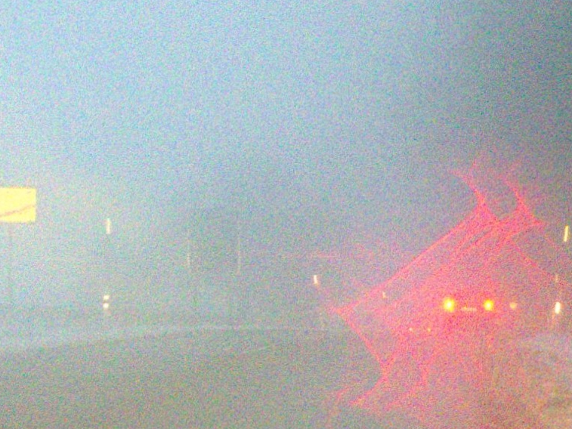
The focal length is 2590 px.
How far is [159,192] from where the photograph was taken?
148ft

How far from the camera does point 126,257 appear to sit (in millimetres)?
45002

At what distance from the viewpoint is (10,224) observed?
44903 mm

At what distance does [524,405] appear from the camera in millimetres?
22200

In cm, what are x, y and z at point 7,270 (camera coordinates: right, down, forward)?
(-482, 97, 4480)

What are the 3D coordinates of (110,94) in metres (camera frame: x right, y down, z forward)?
(-3.05, -2.08, 44.96)

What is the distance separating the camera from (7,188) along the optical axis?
44.9 meters

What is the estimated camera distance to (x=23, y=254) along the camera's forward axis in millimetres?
44809

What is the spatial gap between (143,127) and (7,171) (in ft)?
8.20

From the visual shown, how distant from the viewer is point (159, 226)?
45044 millimetres

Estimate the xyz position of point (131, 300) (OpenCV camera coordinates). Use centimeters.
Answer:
(-310, 172, 5199)

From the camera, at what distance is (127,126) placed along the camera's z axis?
45.0 m

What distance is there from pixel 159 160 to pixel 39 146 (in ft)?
6.89

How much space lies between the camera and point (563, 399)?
20.8 m
